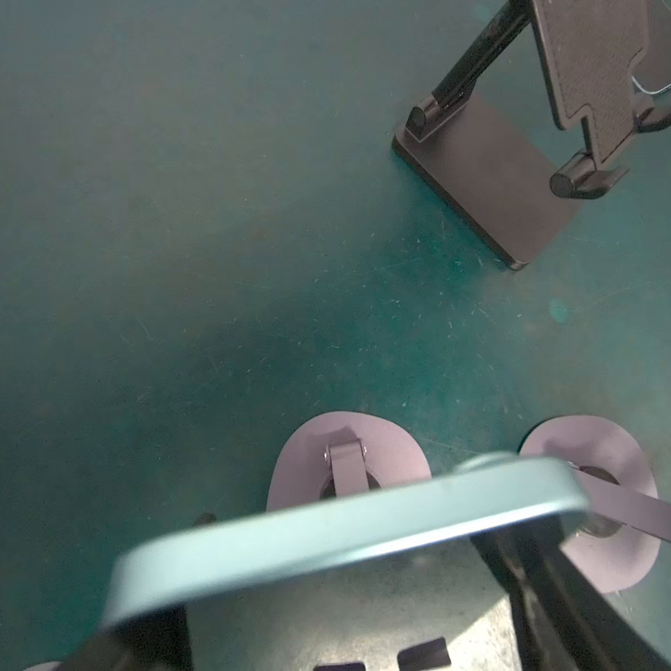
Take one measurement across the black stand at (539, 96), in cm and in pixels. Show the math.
Actual span ~ 9.1 cm
Endpoints: (479, 36), (621, 178)
Apparent span = sqrt((621 - 479)**2 + (178 - 36)**2) = 201 px
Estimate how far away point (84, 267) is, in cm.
20.5
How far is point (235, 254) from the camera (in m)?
0.216
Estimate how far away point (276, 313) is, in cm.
21.0
